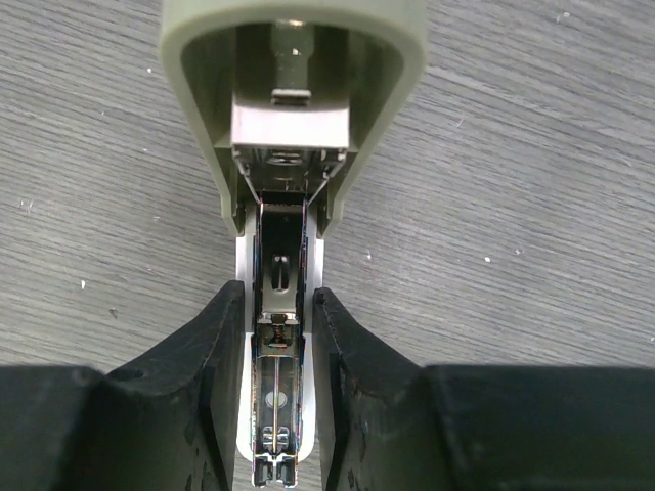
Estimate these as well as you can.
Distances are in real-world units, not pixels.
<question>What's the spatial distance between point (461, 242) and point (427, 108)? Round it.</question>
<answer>That's roughly 0.05 meters.</answer>
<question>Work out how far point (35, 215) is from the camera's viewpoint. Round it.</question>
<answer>0.14 meters from the camera.</answer>
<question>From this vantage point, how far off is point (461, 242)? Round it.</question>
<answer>Approximately 0.17 meters.</answer>
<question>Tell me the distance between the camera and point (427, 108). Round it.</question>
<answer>Roughly 0.16 meters from the viewpoint.</answer>
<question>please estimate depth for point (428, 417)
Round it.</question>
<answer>The camera is 0.04 meters from point (428, 417).</answer>
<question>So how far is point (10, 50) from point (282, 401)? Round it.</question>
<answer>Best guess: 0.14 meters.</answer>
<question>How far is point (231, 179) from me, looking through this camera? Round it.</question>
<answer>Roughly 0.10 meters from the viewpoint.</answer>
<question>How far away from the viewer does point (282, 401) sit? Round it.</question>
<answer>0.14 meters from the camera.</answer>
